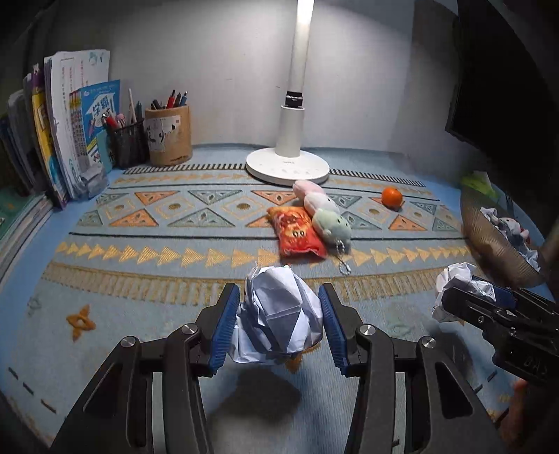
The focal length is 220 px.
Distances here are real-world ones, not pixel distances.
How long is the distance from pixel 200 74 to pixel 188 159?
195 millimetres

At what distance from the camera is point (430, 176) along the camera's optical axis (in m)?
0.519

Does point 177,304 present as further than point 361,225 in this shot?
No

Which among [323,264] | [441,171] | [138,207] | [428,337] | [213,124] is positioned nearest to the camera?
[428,337]

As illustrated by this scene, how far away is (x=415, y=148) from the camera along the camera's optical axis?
474mm

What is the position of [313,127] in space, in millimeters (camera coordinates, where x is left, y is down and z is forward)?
(-84, -241, 447)

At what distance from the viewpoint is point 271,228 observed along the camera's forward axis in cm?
26.3

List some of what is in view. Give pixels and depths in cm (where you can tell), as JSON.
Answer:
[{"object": "mesh pen holder", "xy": [128, 145]}, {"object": "pen cup", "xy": [169, 140], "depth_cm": 35.1}, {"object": "woven basket", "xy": [496, 244]}, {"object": "crumpled white paper ball", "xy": [278, 314], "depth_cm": 9.9}, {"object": "white desk lamp", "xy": [288, 164], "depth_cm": 38.0}]

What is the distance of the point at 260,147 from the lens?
1.542 ft

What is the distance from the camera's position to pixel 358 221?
0.957 feet

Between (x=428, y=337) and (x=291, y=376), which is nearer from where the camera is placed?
(x=428, y=337)

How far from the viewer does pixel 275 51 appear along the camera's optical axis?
12.91 inches

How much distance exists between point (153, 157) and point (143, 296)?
321mm

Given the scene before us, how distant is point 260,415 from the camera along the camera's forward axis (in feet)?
0.352

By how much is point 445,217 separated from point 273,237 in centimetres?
35.9

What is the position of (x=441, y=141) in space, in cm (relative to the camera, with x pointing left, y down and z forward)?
(-48.3, -26.9, 45.0)

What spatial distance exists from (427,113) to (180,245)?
63.9 centimetres

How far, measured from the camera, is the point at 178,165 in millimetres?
392
